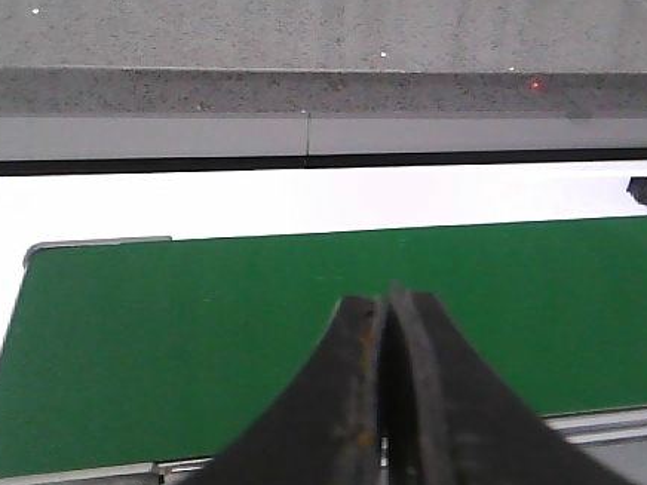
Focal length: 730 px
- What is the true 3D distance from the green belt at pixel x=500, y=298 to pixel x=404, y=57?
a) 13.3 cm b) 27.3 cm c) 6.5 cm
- b
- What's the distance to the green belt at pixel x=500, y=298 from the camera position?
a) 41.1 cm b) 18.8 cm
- a
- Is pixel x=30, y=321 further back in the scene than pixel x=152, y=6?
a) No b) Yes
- a
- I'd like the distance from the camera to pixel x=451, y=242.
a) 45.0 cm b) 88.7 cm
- a
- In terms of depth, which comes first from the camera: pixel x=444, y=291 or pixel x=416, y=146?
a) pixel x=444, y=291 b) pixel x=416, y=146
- a
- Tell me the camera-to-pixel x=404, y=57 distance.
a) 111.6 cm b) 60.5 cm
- b
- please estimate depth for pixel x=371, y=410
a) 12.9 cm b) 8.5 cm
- b
